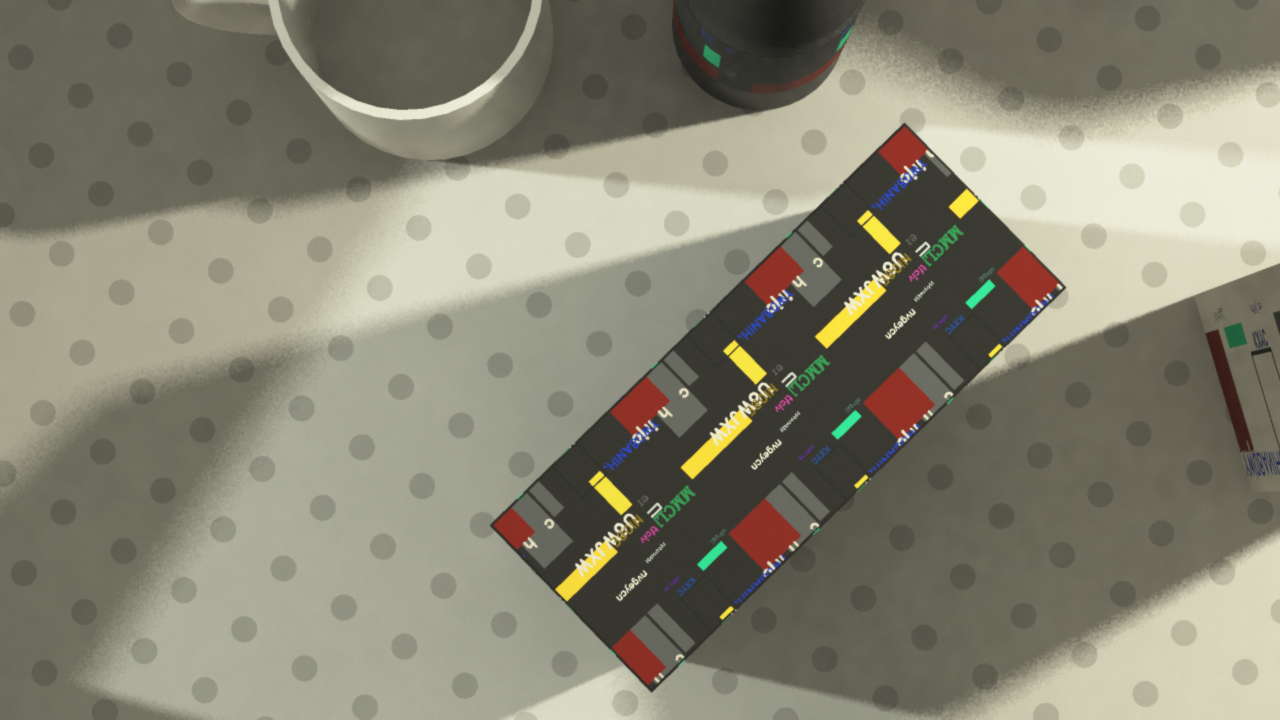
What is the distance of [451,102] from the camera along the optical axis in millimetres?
863

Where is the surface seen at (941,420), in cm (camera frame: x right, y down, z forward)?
(10.3, 2.1, 96.0)

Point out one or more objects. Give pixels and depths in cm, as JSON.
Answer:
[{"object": "box", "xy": [777, 407], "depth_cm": 76.1}]

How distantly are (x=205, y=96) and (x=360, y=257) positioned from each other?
0.077 metres

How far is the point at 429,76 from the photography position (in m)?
0.962

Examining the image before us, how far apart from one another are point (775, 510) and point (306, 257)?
0.866 ft

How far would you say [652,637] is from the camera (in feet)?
2.487

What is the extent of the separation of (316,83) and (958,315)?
223 millimetres

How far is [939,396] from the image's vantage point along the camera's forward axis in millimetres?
761

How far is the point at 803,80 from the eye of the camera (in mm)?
914

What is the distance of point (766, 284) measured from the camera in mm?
763

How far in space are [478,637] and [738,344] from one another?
0.232m

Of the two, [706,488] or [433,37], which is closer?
[706,488]

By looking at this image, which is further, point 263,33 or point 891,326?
point 263,33

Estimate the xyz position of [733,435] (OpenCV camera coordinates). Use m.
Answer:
(0.025, 0.020, 0.761)

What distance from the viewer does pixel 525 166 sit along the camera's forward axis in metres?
0.964

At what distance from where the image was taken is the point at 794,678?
95.5cm

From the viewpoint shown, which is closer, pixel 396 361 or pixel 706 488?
pixel 706 488
